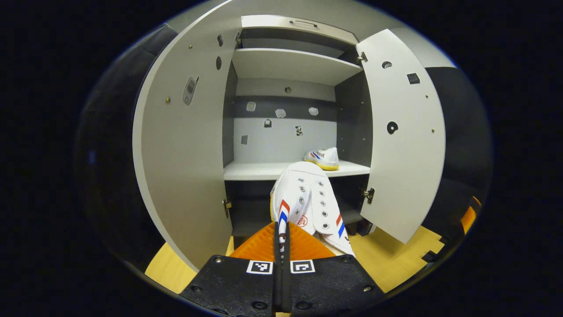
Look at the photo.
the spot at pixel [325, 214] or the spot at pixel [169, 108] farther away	The spot at pixel [325, 214].
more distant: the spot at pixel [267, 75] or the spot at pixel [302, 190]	The spot at pixel [267, 75].
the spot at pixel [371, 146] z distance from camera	414 millimetres.
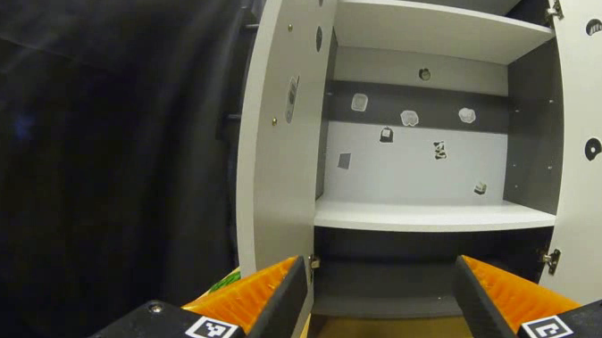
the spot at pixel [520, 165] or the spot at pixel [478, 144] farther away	The spot at pixel [478, 144].
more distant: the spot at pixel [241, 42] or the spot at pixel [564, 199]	The spot at pixel [241, 42].
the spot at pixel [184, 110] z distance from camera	824 millimetres.
